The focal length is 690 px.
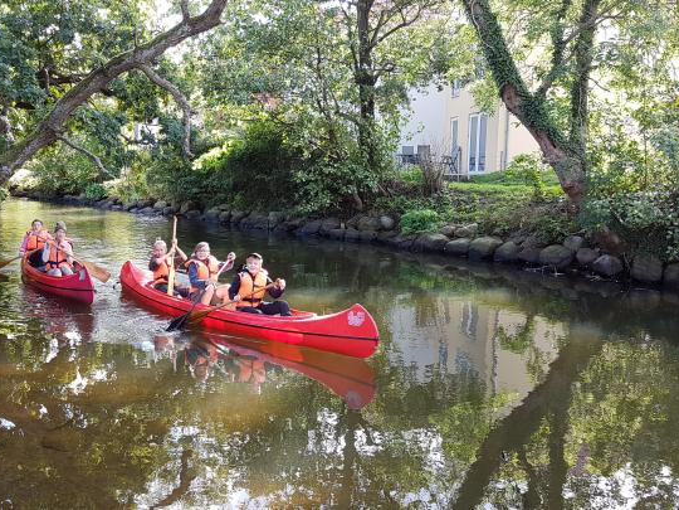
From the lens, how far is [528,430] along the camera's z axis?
243 inches

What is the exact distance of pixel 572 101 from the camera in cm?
1454

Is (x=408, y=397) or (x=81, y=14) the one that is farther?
(x=81, y=14)

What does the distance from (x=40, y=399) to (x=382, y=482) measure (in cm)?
353

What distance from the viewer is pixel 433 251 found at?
16792 mm

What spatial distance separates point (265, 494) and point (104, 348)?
4357 mm

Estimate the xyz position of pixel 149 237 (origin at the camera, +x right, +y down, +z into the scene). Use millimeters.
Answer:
(-5575, -515, 19871)

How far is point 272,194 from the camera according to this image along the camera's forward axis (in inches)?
882

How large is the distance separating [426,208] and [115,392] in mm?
12320

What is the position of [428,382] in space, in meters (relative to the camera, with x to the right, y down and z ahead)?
(0.95, 1.36, 7.45)

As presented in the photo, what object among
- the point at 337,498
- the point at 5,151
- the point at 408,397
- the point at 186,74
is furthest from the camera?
the point at 186,74

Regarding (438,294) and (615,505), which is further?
(438,294)

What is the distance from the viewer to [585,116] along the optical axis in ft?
47.0

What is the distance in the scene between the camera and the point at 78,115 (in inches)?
455

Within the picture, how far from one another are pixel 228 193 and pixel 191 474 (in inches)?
789

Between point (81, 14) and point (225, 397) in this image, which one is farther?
point (81, 14)

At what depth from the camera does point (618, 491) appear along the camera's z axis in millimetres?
5063

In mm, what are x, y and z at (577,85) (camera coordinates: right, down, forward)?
(4858, -3471, 14406)

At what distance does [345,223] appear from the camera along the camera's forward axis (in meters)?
19.6

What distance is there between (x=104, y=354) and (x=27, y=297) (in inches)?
158

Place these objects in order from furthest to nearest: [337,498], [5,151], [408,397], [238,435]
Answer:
[5,151] → [408,397] → [238,435] → [337,498]

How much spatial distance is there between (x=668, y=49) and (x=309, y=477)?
12.4m

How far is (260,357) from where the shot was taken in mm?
8332
